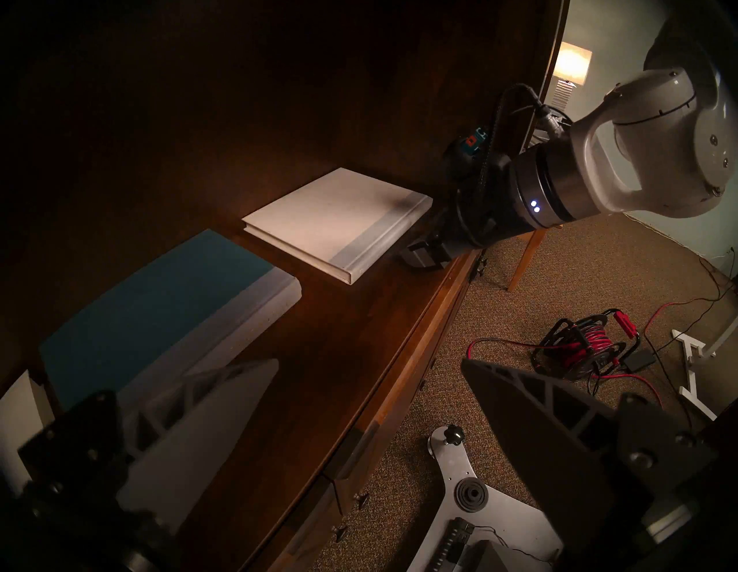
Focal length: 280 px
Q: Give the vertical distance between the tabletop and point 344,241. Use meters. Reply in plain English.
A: Relative to the tabletop, the height of point 344,241 is 0.019m.
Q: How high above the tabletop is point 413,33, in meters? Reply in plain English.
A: Point 413,33 is 0.253m above the tabletop.
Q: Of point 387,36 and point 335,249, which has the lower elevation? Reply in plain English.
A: The one that's lower is point 335,249.
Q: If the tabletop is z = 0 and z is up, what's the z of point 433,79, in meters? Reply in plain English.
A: Point 433,79 is 0.194m above the tabletop.
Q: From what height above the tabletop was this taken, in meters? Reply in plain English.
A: The lens's height over the tabletop is 0.242m.
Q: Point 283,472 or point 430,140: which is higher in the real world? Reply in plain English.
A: The one that's higher is point 430,140.
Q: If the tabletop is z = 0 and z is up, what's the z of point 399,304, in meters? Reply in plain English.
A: Point 399,304 is 0.000m above the tabletop.
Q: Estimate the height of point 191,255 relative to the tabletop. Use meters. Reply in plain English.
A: Point 191,255 is 0.028m above the tabletop.
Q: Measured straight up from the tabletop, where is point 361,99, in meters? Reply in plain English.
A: Relative to the tabletop, the height of point 361,99 is 0.141m.
